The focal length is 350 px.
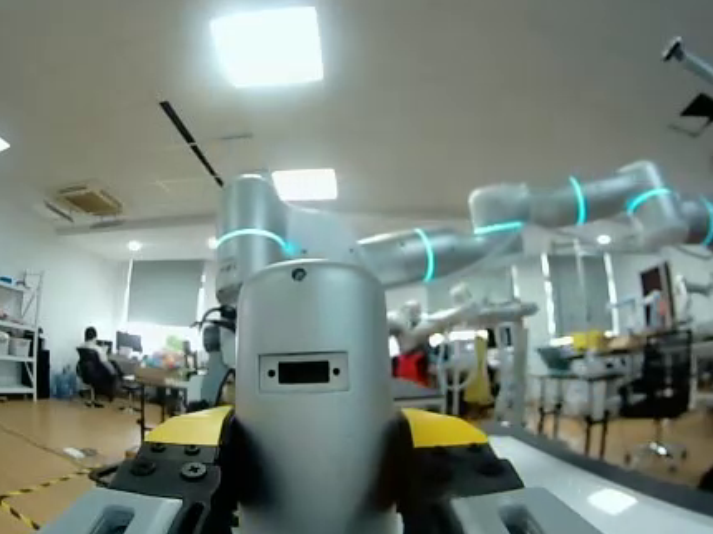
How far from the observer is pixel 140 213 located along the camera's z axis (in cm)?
388.5

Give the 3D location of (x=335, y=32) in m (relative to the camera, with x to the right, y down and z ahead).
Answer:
(-0.090, -1.361, 1.712)

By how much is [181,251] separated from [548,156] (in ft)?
16.408

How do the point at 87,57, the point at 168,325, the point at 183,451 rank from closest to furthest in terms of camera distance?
the point at 183,451, the point at 87,57, the point at 168,325

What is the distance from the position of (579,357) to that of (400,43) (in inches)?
167.19

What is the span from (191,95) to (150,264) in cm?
384.9

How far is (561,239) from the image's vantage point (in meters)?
4.458

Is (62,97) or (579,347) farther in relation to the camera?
(579,347)

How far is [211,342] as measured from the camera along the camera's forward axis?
406 mm

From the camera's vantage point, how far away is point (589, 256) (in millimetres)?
4378

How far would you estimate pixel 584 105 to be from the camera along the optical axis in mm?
2185

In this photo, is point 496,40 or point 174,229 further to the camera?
point 174,229

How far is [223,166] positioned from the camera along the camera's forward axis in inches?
120.45

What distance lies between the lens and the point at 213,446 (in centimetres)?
7.1

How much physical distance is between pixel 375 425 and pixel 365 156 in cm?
315.7

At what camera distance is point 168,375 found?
188.9 cm

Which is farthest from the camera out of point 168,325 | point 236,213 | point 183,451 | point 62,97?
point 168,325

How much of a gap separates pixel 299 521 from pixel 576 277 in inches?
210.82

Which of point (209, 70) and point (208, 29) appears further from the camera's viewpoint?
point (209, 70)

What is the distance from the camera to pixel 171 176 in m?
3.120

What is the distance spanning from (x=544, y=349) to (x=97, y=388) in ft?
17.454

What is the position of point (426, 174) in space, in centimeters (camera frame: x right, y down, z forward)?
(71.9, -91.9, 341.3)

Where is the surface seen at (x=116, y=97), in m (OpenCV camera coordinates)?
(-1.706, -1.243, 1.889)
